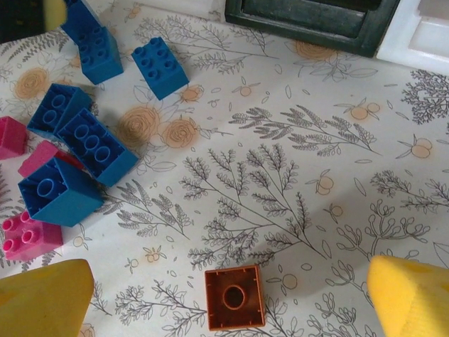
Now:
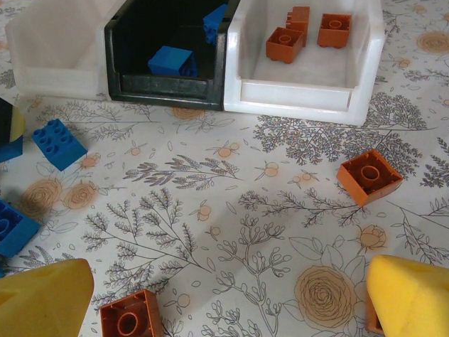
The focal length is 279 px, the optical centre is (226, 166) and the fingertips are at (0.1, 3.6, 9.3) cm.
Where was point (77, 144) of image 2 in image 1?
[180, 72]
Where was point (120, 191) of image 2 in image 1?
[224, 137]
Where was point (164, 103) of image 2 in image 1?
[292, 35]
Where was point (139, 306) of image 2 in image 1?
[247, 281]
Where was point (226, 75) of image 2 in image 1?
[401, 6]
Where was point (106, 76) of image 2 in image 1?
out of view
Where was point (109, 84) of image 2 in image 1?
[227, 0]
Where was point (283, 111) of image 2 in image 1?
out of view
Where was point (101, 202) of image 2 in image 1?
[202, 145]
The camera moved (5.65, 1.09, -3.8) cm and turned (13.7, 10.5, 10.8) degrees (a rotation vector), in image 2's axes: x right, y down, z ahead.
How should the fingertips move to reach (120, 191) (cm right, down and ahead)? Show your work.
In image 1: (224, 137)
Lens distortion: small
Without the rotation = (224, 137) rotated by (-13.7, -10.5, -10.8) degrees = (173, 210)
Shift in x = 173 - 120 = 53 px
Pixels from centre = 173 - 226 = -53 px
Depth = (focal length × move right - pixels from centre × move ahead) / shift = (279 × 5.65 - (-53) × (-3.8)) / 53 = (1576.35 - 201.4) / 53 = 1374.95 / 53 = 25.9 cm
Right of the camera = (x - centre x) × depth / focal length = (120 - 226) × 25.9 / 279 = -9.8 cm
Down from the camera = (y - centre y) × depth / focal length = (191 - 166) × 25.9 / 279 = 2.3 cm
From the fingertips = (right, down, depth) - fingertips = (-9.8, 2.3, 25.9) - (0.1, 3.6, 9.3) = (-9.9, -1.3, 16.6) cm
Between the fingers? no
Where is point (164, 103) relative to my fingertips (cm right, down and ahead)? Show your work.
In image 1: (292, 35)
Lens distortion: small
Without the rotation = (292, 35) rotated by (-13.7, -10.5, -10.8) degrees = (220, 107)
Shift in x = 220 - 164 = 56 px
Pixels from centre = 220 - 226 = -6 px
Depth = (focal length × move right - pixels from centre × move ahead) / shift = (279 × 5.65 - (-6) × (-3.8)) / 56 = (1576.35 - 22.8) / 56 = 1553.55 / 56 = 27.7 cm
Right of the camera = (x - centre x) × depth / focal length = (164 - 226) × 27.7 / 279 = -6.2 cm
Down from the camera = (y - centre y) × depth / focal length = (103 - 166) × 27.7 / 279 = -6.3 cm
From the fingertips = (right, down, depth) - fingertips = (-6.2, -6.3, 27.7) - (0.1, 3.6, 9.3) = (-6.3, -9.9, 18.4) cm
Between the fingers? no
